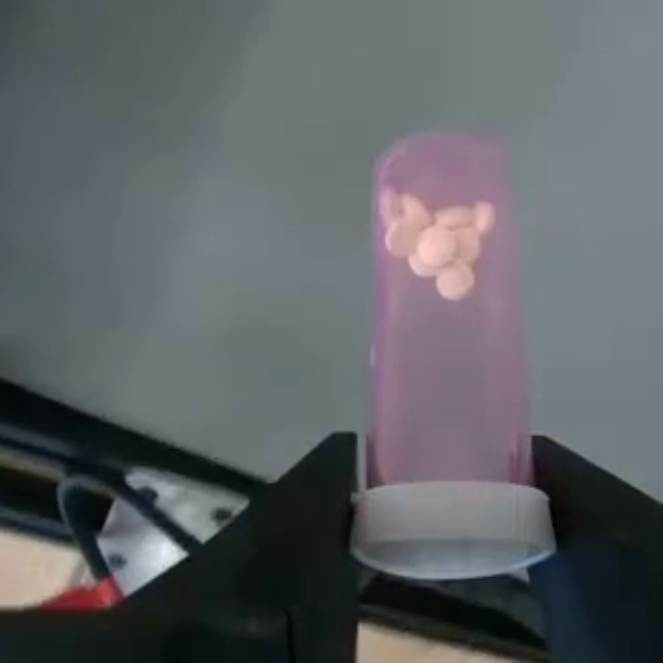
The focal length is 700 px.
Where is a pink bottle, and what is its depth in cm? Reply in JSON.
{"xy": [453, 523], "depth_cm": 8.1}
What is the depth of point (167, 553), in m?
0.30
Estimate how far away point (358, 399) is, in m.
0.27
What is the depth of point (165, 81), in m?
0.19
